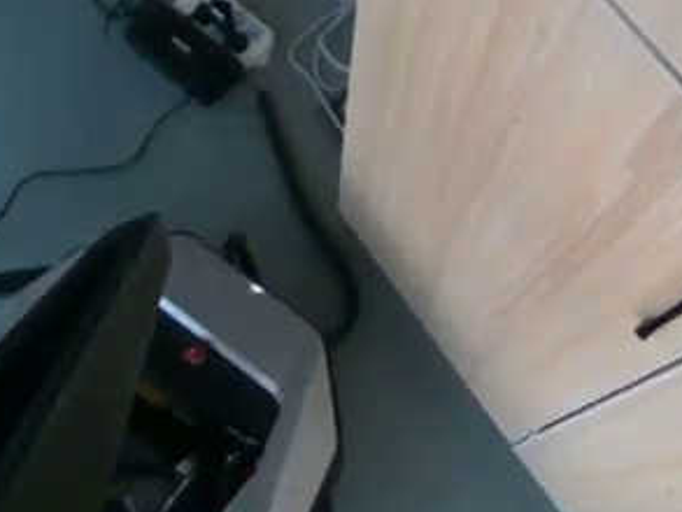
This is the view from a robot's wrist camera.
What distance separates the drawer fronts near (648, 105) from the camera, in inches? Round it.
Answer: 17
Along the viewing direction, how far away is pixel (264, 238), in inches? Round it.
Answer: 49
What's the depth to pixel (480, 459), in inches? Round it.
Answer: 44
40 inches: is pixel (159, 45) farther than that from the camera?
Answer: Yes
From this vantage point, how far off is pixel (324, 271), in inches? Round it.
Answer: 48
